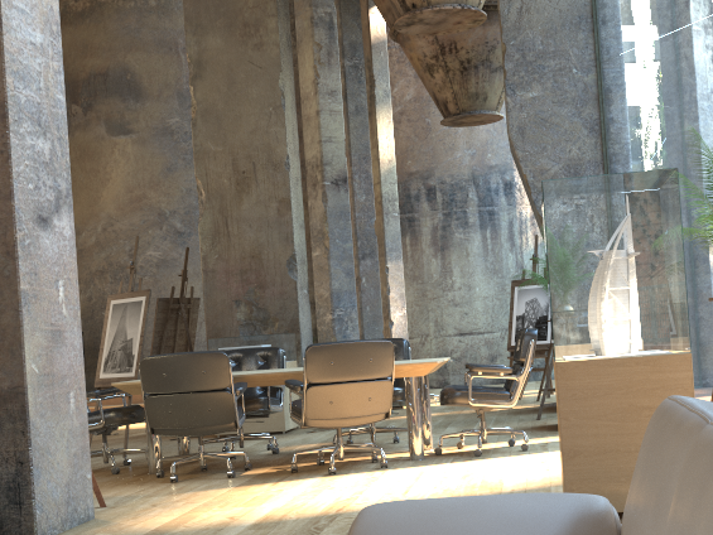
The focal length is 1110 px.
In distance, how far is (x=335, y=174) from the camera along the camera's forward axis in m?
11.5

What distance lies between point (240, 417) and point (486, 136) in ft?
38.8

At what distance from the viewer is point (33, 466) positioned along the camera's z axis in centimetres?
540

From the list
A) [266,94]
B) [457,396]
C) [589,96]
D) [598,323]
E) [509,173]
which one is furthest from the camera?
[598,323]

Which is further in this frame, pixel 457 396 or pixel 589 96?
pixel 589 96

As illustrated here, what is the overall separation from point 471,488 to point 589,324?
90.7ft

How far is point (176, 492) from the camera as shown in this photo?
22.8ft

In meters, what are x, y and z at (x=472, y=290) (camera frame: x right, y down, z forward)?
(1.93, 0.40, 18.50)

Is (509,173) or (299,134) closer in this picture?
(509,173)

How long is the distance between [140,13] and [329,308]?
10.3 metres

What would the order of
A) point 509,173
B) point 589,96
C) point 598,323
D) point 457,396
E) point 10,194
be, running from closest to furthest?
1. point 10,194
2. point 457,396
3. point 589,96
4. point 509,173
5. point 598,323

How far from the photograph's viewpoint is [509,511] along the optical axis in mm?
2313

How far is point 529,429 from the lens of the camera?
9.69 metres

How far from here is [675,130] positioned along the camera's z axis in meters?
44.0

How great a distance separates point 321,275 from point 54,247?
5.72 meters

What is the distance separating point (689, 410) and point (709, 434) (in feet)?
1.07

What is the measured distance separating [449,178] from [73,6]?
7.41 m

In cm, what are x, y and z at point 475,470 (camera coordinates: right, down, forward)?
(76, 130, 707)

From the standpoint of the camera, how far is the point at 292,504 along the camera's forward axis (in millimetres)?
6103

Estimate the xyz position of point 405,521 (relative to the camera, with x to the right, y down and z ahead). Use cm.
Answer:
(10, 54, 233)

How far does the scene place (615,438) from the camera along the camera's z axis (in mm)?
4938

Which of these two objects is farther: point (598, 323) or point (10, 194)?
point (598, 323)

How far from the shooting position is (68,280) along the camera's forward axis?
603 cm
